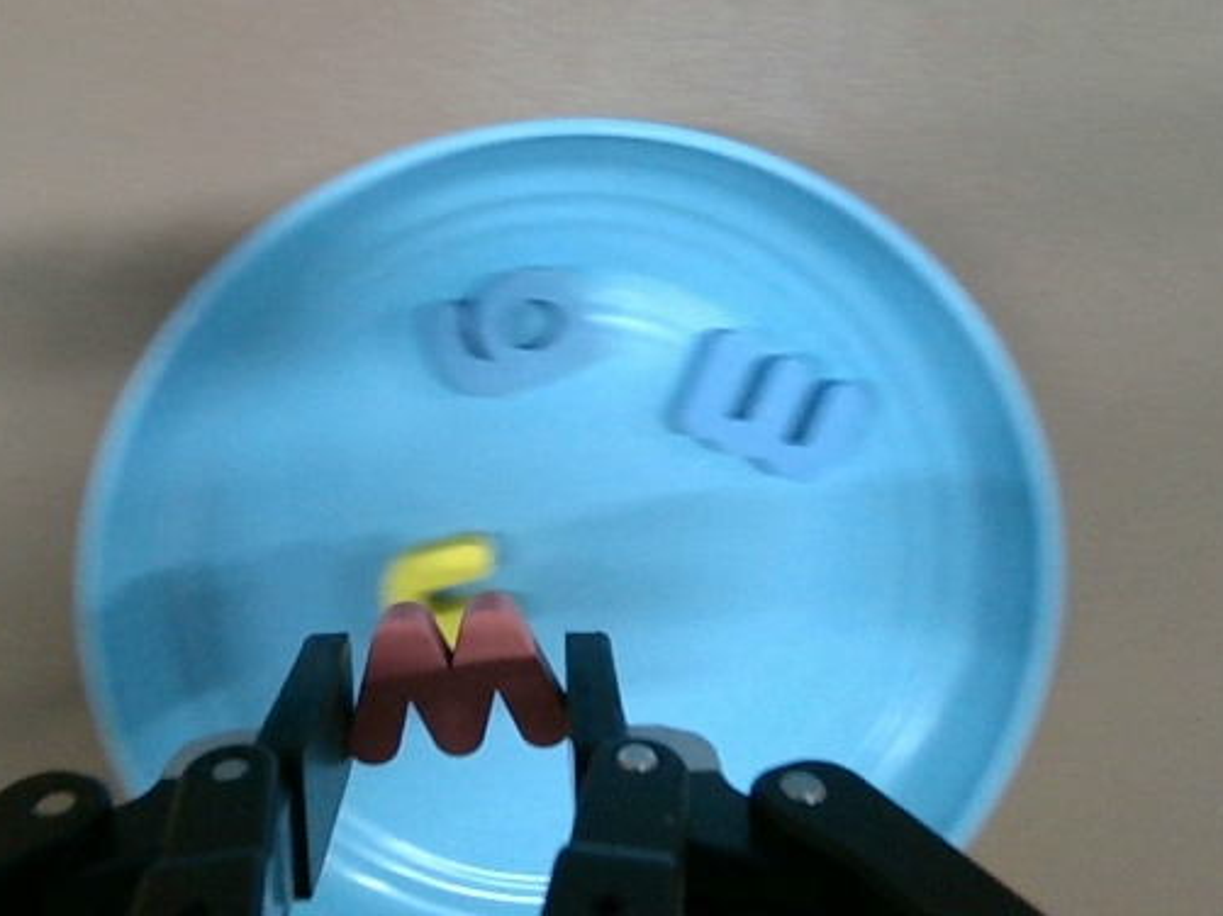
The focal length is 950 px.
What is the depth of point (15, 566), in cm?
20.7
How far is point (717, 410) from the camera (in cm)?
19.9
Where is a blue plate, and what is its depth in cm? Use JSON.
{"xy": [624, 349], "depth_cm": 20.0}
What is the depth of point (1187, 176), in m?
0.204
